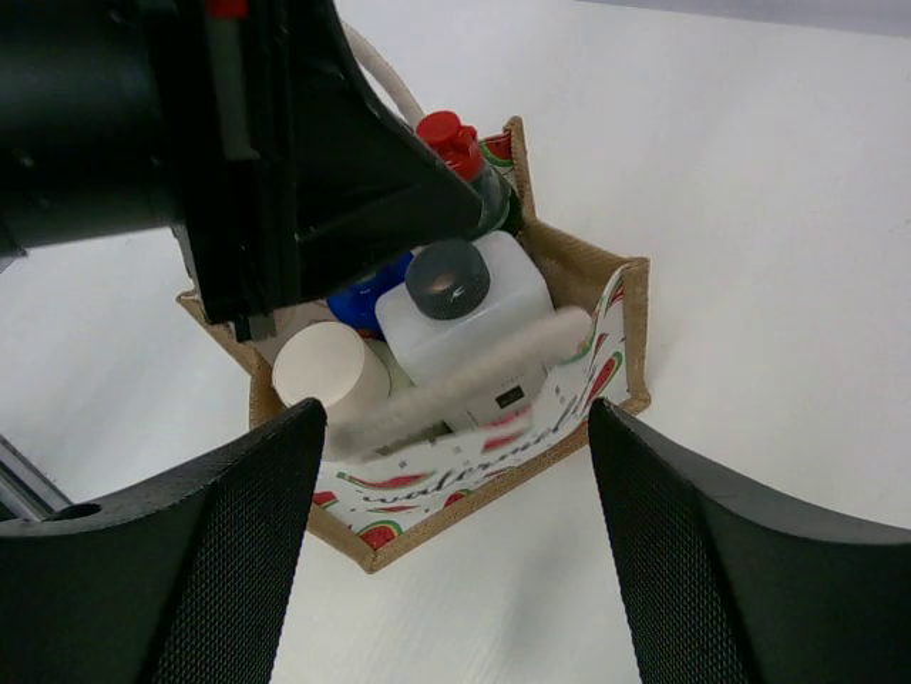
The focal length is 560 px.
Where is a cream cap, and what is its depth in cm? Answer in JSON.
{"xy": [330, 368], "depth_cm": 26.0}
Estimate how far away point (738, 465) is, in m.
0.331
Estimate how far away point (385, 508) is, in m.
0.307
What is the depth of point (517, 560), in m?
0.336
